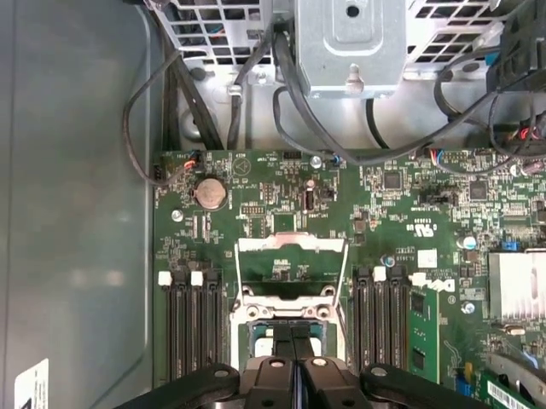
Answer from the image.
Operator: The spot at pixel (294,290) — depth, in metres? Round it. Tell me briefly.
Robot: The spot at pixel (294,290) sits 0.23m from the camera.
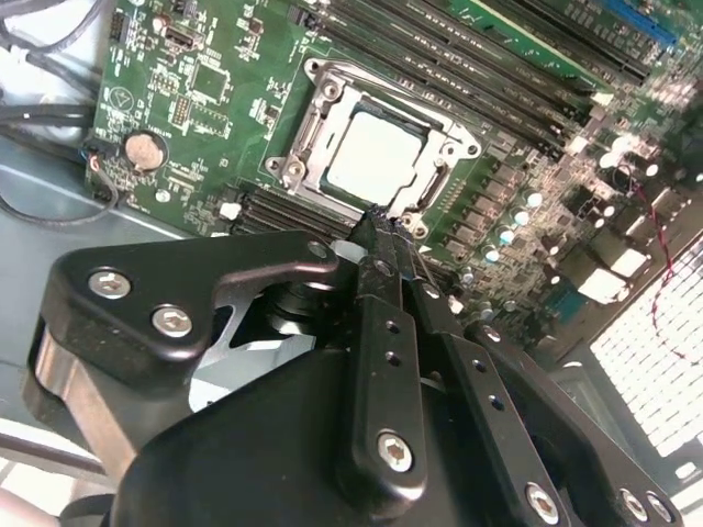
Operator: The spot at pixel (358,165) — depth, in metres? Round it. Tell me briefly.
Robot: The spot at pixel (358,165) sits 0.23m from the camera.
